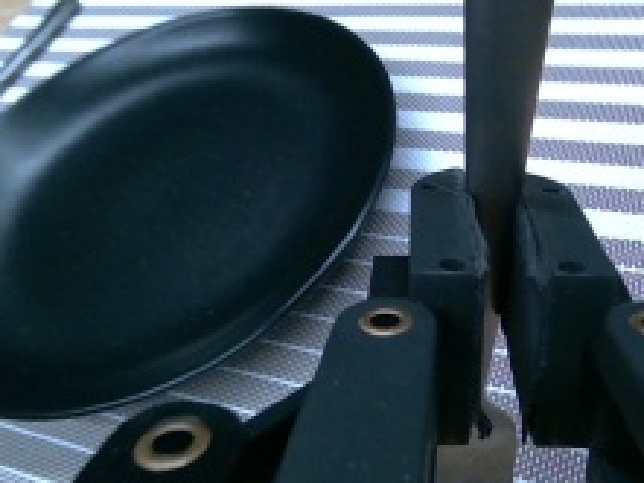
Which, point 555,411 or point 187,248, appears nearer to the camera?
point 555,411

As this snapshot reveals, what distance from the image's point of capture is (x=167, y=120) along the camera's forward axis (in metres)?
0.319

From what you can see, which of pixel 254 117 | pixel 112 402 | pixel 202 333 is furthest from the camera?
pixel 254 117

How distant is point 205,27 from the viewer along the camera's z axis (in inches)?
12.97

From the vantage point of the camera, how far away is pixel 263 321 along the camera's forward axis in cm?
20.8

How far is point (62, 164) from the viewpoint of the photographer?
0.324 m

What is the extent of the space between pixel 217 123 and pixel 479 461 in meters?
0.244

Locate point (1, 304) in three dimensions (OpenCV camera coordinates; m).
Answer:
(-0.125, 0.024, 0.278)

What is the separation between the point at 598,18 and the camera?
275 millimetres

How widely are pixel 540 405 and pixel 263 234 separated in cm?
18.7

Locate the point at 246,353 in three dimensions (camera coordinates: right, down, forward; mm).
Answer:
(-26, 40, 237)

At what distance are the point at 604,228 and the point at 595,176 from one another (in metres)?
0.025

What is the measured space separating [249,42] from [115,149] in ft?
0.270

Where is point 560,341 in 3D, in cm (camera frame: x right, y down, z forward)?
(2.8, 1.2, 7.2)

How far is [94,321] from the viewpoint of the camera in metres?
0.260

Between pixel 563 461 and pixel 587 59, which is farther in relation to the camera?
pixel 587 59

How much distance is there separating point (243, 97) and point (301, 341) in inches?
5.27

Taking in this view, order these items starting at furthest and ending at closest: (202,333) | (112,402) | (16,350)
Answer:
1. (16,350)
2. (202,333)
3. (112,402)

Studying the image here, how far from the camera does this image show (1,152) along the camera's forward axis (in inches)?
12.76

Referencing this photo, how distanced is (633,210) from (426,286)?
0.562 feet

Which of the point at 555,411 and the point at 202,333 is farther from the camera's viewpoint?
the point at 202,333

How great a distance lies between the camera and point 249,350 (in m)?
0.237

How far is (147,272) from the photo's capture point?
10.46 inches
